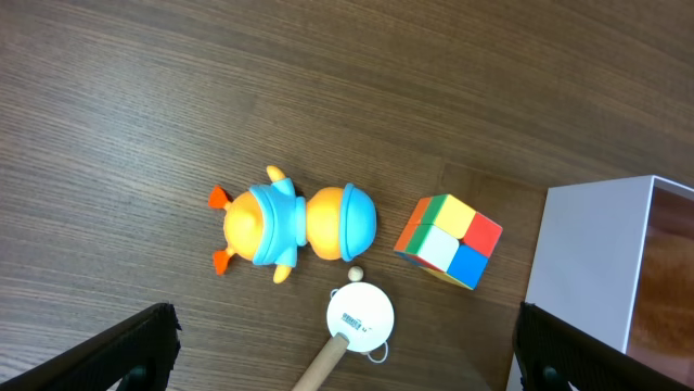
The arm sets a ruler down so it separates the two-by-two puzzle cube @ (x=449, y=238) from the wooden handle. Which side of the ruler is the wooden handle on in the image, left or right?
Left.
When shrinking the frame from the right edge only, which survives the crop longest, the two-by-two puzzle cube @ (x=449, y=238) or the wooden handle?
The wooden handle.
Reading the image line by line, starting at the top like a page of text, which of the wooden handle or the two-by-two puzzle cube @ (x=449, y=238) comes later?
The wooden handle.
From the camera's view, to which side is the blue-and-orange toy displaced from the gripper, left or right?
Left.
If you crop this photo a little at a time from the top edge, which of the blue-and-orange toy or the wooden handle gets cut off first?
The blue-and-orange toy.
